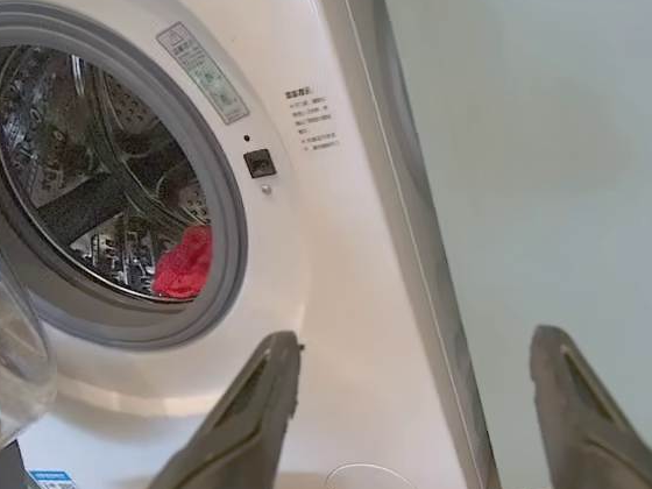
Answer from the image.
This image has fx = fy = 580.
point column 49, row 219/the washing machine at column 318, row 219 farther from lens - Point column 49, row 219
viewer distance to point column 339, row 461 - 0.619 metres
point column 511, row 114 distance from lens - 0.394 metres
distance from point column 412, row 56 to the washing machine at column 318, row 219 - 0.150 metres
